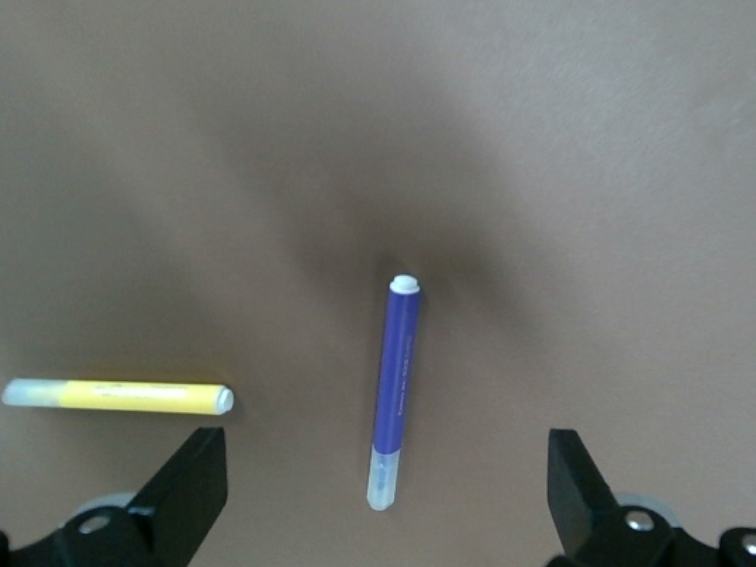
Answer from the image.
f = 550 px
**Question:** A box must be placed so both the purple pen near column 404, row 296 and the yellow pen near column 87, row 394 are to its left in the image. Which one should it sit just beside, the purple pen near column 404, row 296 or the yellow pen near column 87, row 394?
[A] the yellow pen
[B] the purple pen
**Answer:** B

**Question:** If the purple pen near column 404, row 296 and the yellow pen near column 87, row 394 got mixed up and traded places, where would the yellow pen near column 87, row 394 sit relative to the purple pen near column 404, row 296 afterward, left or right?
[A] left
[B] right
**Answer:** B

